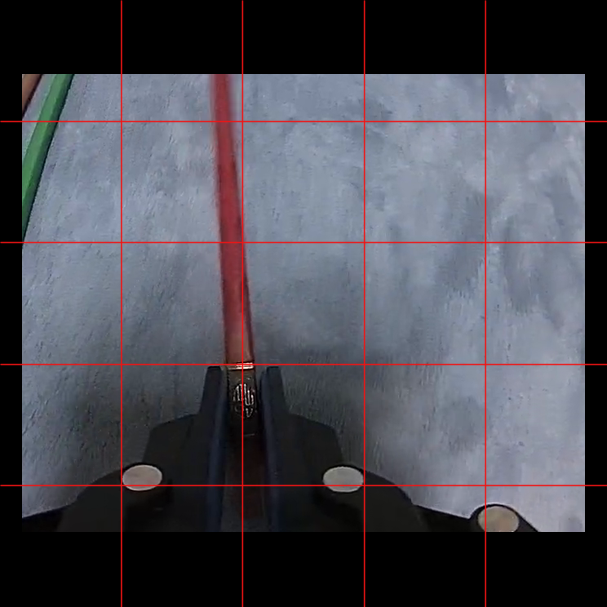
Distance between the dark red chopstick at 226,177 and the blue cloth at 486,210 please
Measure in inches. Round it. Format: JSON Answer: {"estimate_in": 3}
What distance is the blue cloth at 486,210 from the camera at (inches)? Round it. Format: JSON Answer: {"estimate_in": 6}
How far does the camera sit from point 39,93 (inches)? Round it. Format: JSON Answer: {"estimate_in": 6}
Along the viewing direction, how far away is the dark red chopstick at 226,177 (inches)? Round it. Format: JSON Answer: {"estimate_in": 6}
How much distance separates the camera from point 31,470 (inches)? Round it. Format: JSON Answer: {"estimate_in": 4}
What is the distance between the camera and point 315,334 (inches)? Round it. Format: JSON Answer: {"estimate_in": 5}
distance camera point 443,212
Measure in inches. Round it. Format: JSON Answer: {"estimate_in": 6}
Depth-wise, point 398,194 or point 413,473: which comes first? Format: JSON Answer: {"estimate": "point 413,473"}
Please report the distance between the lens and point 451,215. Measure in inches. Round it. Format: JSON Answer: {"estimate_in": 6}
